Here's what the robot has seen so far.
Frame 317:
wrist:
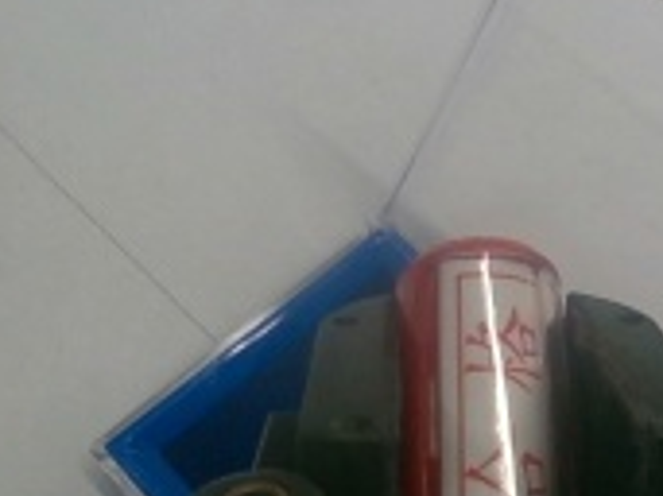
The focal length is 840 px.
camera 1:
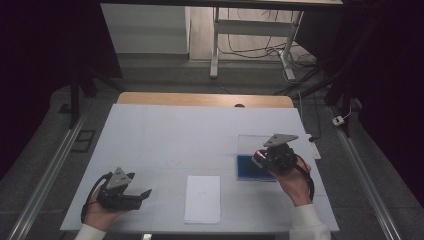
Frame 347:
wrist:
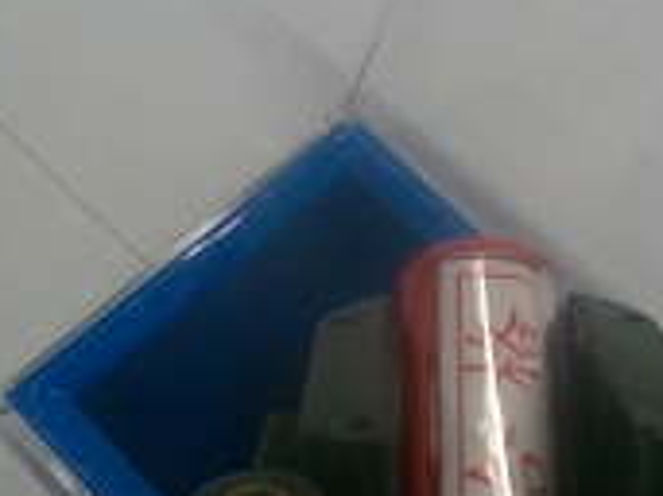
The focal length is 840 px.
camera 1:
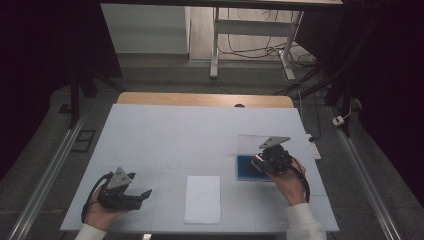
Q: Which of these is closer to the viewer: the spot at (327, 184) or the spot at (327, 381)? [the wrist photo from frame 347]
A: The spot at (327, 381)
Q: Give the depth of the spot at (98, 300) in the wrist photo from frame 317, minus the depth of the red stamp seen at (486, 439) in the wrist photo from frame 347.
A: 0.12 meters
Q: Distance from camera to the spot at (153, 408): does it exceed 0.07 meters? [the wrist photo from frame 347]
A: Yes
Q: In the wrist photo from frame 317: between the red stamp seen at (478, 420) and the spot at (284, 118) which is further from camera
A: The spot at (284, 118)
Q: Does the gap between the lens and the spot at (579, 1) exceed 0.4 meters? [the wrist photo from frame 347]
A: No
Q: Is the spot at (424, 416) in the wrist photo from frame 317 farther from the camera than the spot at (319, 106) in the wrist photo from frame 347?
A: No
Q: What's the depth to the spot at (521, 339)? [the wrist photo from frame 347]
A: 0.10 meters
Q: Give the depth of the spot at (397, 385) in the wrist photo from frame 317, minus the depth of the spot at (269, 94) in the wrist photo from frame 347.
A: -0.11 meters
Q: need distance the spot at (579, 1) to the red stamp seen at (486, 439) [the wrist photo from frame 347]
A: 0.15 meters
